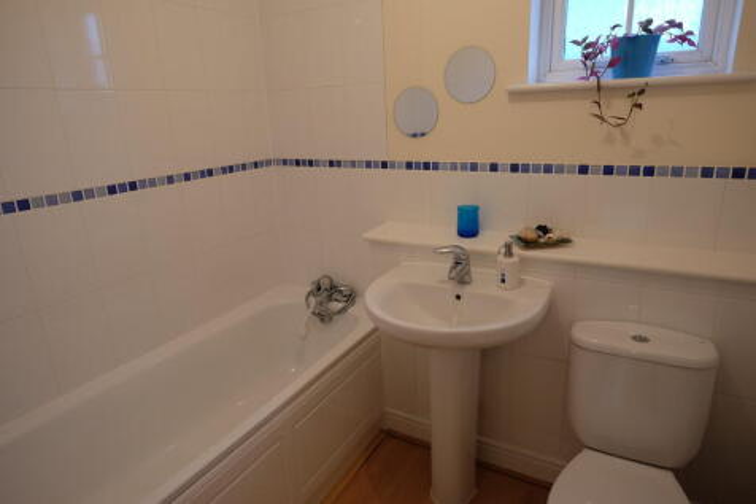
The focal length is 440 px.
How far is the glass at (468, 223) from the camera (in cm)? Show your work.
Edge pixels: (468, 204), (468, 238)
Real size ≈ 13.4 cm
Size in pixels = 238 - 204 = 34 px
Depth = focal length · real size / size in pixels = 440 · 13.4 / 34 = 173.4 cm
